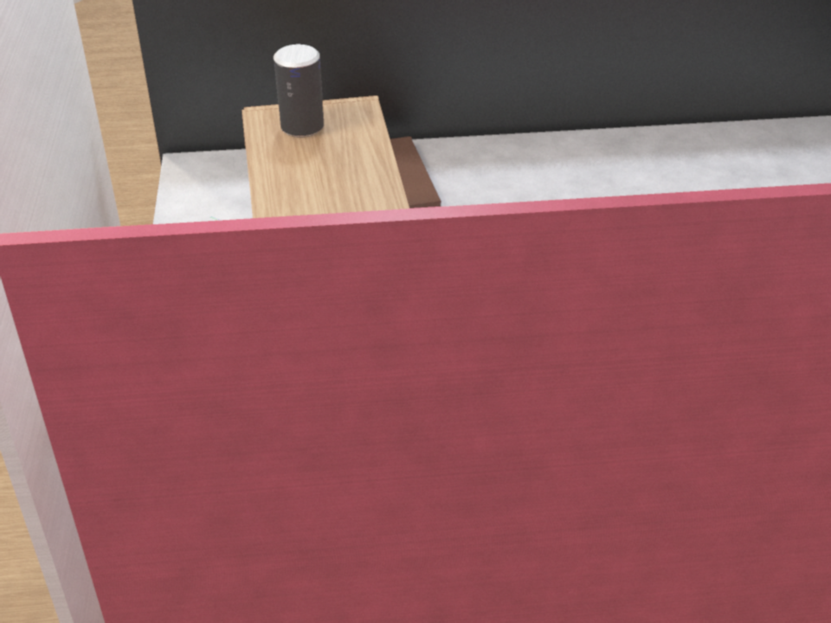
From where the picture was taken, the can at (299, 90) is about 1.65 m away.
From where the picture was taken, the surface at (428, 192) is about 2.06 m away.
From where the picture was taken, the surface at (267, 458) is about 1.32 m away.
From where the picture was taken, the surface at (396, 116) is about 2.23 m away.
